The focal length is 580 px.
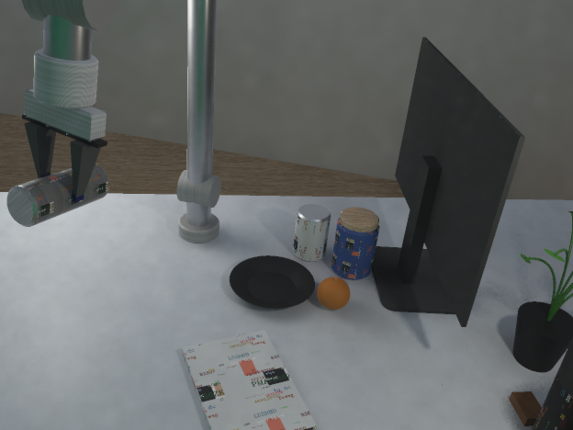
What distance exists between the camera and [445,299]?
1189 millimetres

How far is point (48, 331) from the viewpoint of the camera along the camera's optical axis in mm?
1024

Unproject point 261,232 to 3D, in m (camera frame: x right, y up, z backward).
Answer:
(-0.060, -0.042, -1.364)

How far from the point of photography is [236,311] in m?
1.117

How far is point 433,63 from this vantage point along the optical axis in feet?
3.852

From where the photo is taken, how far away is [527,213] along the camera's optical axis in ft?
5.107

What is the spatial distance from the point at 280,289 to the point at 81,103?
2.043 feet

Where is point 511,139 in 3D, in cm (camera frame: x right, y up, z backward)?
(31.3, 10.6, -81.8)

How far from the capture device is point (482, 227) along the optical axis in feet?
2.949

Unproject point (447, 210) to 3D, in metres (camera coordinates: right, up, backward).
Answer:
(0.290, 0.008, -1.054)

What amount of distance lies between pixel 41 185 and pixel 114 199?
0.746m

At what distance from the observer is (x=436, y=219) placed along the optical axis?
1111mm

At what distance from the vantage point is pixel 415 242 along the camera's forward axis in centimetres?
117.2

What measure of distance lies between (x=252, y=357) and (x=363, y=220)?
0.371 meters

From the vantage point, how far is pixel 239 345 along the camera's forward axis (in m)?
1.019

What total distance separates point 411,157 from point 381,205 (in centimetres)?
25.6
